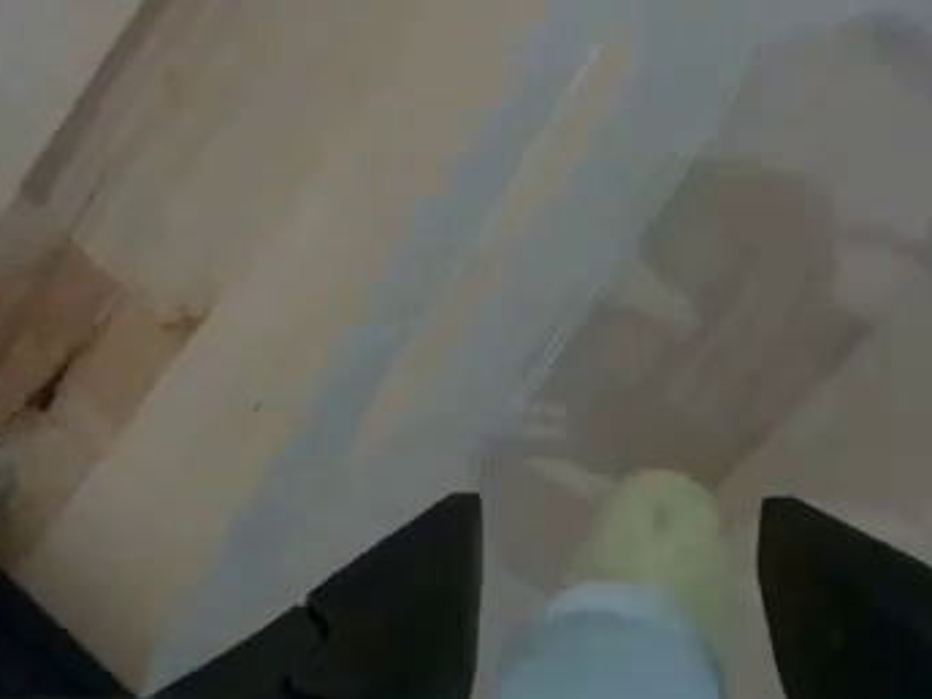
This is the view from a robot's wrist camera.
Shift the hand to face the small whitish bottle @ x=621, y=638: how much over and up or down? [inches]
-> Left 0.1 inches; down 0.0 inches
